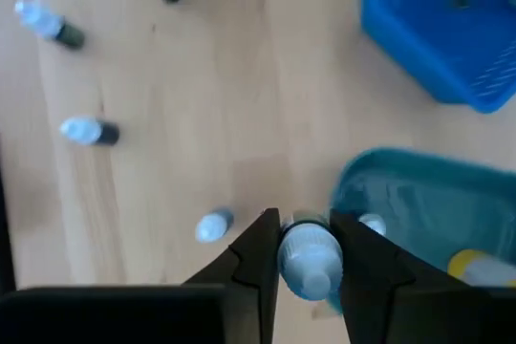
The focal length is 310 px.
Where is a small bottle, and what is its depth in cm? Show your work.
Location: (86, 130)
Edges: (60, 130), (118, 130)
Size in the image = 118 - 60 = 58 px
Real size ≈ 4.3 cm
Distance from the camera = focal length × real size / size in the image = 310 × 4.3 / 58 = 23.0 cm
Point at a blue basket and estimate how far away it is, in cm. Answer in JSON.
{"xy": [473, 51], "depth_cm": 23.1}
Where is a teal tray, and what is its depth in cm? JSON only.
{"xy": [454, 205], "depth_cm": 23.1}
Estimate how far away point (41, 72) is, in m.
0.25
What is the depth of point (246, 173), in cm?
24.1
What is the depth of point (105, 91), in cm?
24.6
